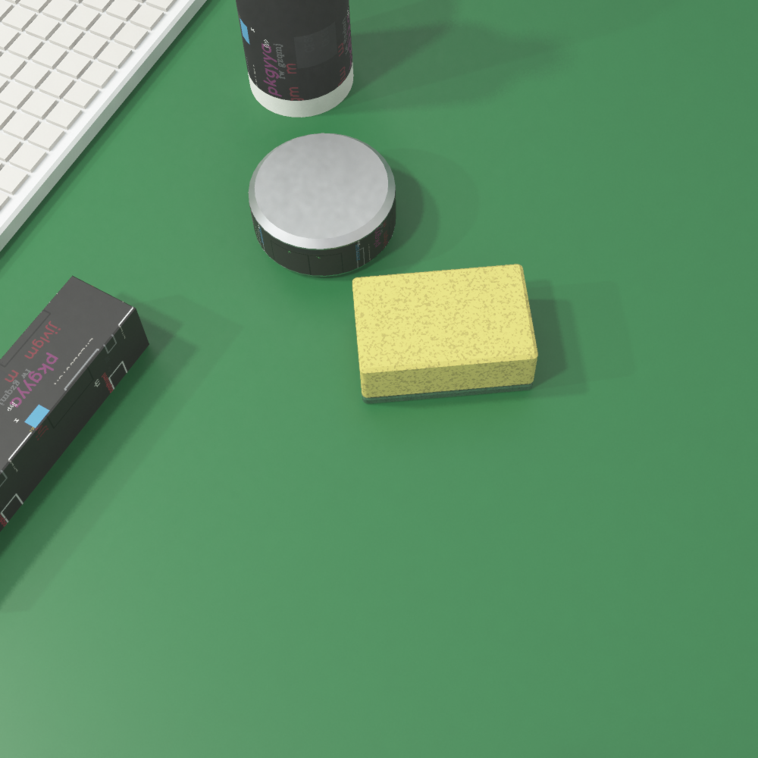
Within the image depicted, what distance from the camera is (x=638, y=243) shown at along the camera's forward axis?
2.290 ft

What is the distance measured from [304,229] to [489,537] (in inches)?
7.91

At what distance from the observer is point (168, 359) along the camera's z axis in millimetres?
667

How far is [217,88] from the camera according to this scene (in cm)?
76.9

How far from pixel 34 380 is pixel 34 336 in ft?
0.088

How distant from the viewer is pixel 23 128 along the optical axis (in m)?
0.733

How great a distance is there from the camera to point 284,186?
682 millimetres

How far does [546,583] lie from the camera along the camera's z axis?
59.5 centimetres

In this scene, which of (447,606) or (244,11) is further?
(244,11)

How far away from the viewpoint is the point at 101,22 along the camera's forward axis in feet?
2.550

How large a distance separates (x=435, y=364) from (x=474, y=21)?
29.0cm

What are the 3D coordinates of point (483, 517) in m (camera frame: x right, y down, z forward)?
(0.054, 0.072, 0.614)

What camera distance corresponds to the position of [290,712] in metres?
0.567

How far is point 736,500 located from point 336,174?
28.6 centimetres

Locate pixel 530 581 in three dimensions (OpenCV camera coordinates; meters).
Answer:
(0.076, 0.102, 0.596)

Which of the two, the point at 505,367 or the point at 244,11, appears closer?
the point at 505,367

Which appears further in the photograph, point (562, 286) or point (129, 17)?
point (129, 17)

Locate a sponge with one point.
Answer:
[444, 333]
